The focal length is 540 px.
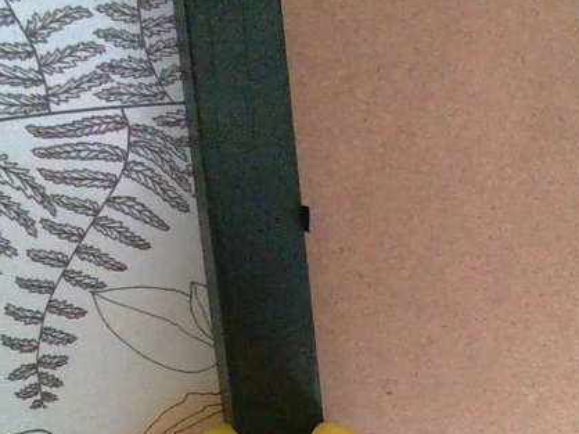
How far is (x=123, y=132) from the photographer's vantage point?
95 mm

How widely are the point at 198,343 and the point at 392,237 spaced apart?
0.044 metres

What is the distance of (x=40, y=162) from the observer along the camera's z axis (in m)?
0.091

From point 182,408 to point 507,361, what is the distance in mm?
71

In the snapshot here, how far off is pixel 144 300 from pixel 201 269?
0.038 ft

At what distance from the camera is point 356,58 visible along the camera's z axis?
0.107 metres

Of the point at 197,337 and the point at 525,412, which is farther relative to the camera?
the point at 525,412

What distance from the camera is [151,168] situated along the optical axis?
3.78 inches

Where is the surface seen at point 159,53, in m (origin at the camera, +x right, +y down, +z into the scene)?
(-0.023, -0.029, 0.097)

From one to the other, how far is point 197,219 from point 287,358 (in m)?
0.030

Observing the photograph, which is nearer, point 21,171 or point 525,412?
point 21,171

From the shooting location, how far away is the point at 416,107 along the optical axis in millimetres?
111

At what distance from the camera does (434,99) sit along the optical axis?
0.112m

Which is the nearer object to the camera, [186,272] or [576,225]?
[186,272]

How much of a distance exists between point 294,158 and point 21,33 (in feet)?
0.163

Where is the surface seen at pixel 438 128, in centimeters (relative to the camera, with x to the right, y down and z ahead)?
(3.0, -1.8, 11.2)

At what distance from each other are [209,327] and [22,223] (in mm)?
37

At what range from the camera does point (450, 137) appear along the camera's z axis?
0.113m

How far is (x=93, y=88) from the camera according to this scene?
9.3 centimetres

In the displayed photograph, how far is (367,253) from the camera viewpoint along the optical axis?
0.354ft

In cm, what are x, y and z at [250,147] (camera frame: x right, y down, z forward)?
(-0.6, -1.1, 8.8)
